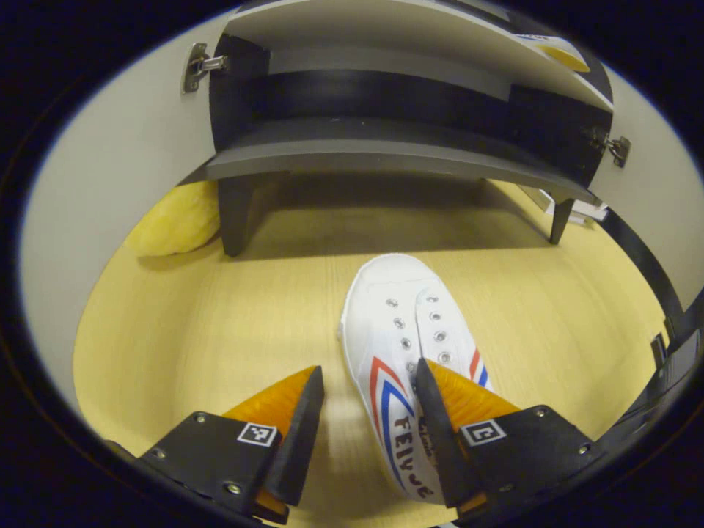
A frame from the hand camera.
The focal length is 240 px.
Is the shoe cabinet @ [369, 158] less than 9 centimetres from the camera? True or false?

false

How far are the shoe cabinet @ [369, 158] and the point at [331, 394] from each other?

About 224 millimetres.

